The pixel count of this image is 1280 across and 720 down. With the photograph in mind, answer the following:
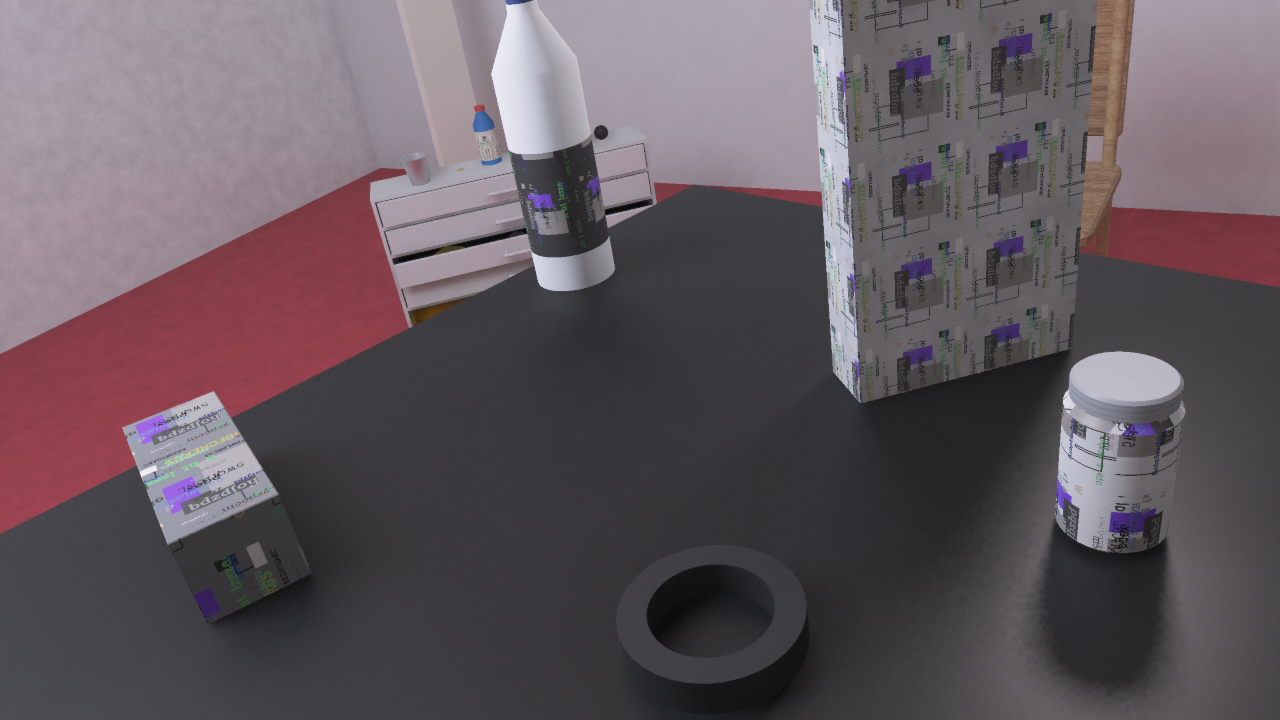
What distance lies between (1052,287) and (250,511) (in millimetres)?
620

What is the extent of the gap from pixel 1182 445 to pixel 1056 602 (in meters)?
0.19

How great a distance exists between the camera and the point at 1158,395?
0.53 meters

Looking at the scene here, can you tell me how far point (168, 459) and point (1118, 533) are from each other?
65.4 cm

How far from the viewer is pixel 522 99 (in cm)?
95.0

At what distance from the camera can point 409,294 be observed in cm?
286.1

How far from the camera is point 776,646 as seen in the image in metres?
0.53

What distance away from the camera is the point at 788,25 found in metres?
3.23

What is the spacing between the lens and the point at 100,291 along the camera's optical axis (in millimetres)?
3589

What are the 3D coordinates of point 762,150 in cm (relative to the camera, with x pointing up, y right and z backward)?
(76.5, 44.7, -351.7)

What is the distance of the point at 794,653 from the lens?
53.7 centimetres

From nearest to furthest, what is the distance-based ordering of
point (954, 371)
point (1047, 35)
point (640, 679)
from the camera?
1. point (640, 679)
2. point (1047, 35)
3. point (954, 371)

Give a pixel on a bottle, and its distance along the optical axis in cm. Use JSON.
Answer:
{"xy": [551, 151], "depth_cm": 97.4}

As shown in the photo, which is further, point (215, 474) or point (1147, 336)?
point (1147, 336)

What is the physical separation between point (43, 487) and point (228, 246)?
5.510 feet

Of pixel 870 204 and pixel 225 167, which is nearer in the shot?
pixel 870 204

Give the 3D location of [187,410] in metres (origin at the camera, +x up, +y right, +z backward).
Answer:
(-0.041, -0.368, -0.783)

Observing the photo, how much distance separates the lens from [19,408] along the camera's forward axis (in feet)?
9.59
